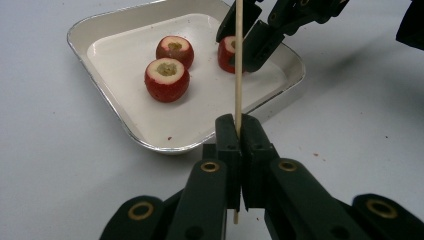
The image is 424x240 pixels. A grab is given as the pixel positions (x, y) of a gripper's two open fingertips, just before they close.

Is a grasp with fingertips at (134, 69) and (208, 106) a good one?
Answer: Yes

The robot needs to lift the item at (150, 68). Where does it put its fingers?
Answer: [[131, 91], [203, 88]]

